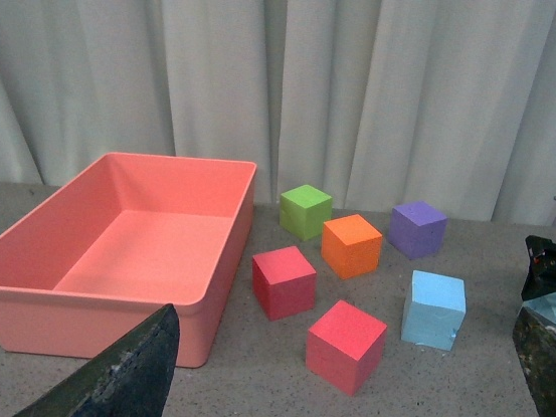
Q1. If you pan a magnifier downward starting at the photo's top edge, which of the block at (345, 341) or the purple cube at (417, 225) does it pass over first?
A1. the purple cube

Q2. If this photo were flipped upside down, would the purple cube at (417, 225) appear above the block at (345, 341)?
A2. no

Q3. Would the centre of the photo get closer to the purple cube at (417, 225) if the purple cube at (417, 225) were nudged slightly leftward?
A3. yes

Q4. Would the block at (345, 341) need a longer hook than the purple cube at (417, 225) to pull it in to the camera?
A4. no

